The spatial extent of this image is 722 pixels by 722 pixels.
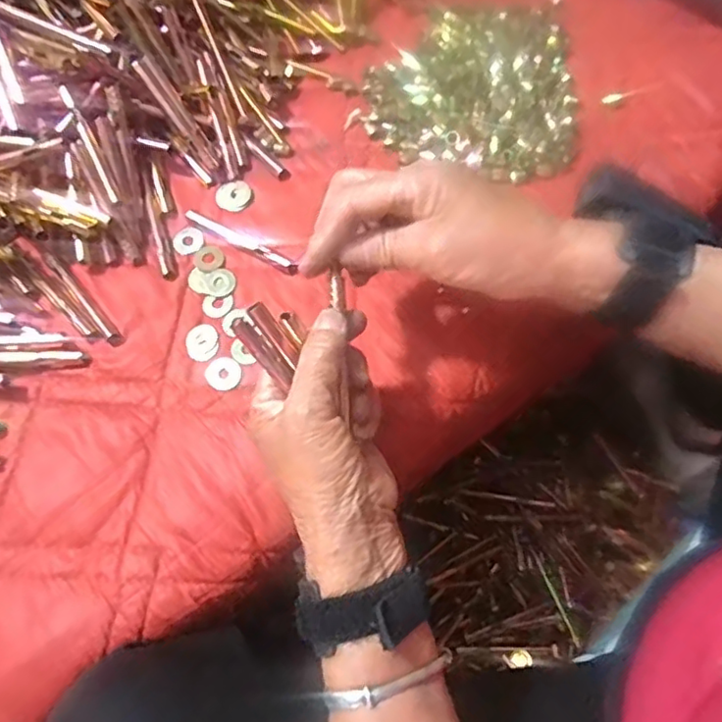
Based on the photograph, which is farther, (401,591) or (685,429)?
(685,429)

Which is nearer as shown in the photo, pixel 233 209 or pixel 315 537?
pixel 315 537

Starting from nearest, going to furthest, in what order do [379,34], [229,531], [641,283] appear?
1. [641,283]
2. [229,531]
3. [379,34]

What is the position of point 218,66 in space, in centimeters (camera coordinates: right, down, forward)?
(-10.9, -22.5, 47.0)

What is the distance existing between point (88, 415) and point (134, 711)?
183mm

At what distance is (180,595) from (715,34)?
56.2 centimetres

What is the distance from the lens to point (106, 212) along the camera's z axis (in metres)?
0.429

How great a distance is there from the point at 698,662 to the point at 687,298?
0.642 feet

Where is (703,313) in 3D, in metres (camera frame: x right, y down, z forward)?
(0.167, -0.023, 0.300)

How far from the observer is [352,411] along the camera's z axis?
337mm

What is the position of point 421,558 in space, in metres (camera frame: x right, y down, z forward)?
(0.066, 0.216, 0.673)

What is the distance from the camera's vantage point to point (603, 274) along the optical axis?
1.004ft

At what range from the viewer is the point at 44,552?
0.375m

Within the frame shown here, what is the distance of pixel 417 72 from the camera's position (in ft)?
1.570

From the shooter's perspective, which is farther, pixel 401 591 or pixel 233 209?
pixel 233 209

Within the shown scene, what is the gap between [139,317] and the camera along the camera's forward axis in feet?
1.406

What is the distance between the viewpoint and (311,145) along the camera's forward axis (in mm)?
480

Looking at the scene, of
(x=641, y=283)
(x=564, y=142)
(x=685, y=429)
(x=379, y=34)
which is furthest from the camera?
(x=685, y=429)

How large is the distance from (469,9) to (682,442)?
548mm

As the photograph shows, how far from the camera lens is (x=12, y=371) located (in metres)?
0.411

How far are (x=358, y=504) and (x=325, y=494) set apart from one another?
1.8 cm

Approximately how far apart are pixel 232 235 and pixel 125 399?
0.454 feet

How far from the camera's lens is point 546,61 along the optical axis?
47.5 centimetres
